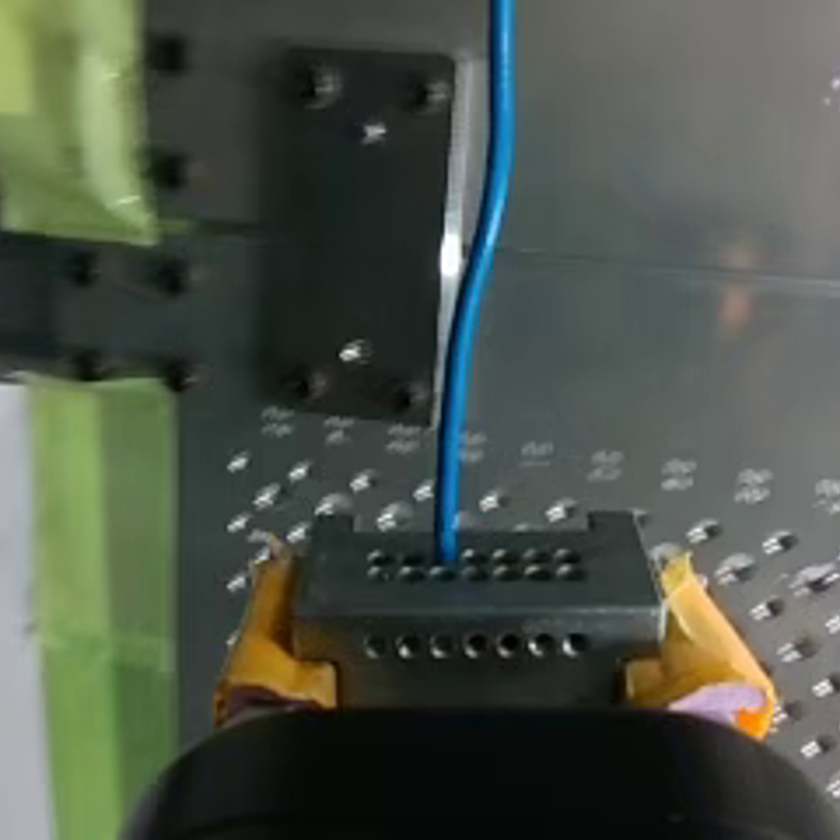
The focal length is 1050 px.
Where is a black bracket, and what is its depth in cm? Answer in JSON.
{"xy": [355, 211], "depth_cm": 28.9}
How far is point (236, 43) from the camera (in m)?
0.286
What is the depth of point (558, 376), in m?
0.292
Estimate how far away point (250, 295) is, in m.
0.307
